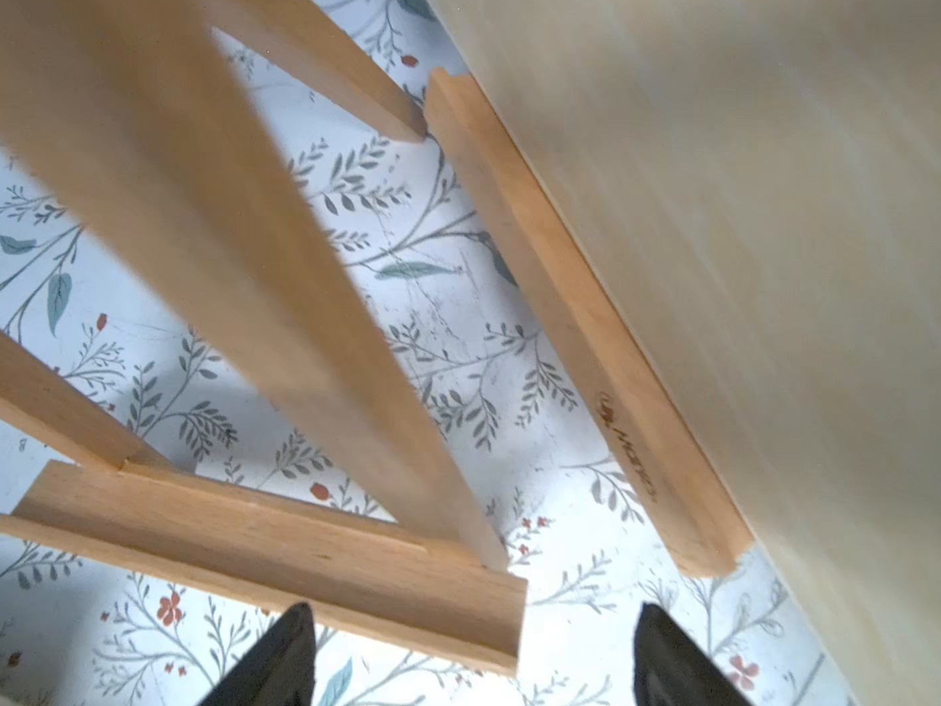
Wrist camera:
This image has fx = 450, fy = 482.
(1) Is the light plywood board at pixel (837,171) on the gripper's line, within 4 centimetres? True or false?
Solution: False
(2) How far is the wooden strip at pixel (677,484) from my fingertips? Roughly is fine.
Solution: My estimate: 8 centimetres.
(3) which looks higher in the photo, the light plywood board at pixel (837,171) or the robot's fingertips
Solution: In the photo, the light plywood board at pixel (837,171) appears higher than the robot's fingertips.
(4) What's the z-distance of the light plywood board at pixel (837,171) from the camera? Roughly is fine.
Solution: Looks like 7 centimetres.
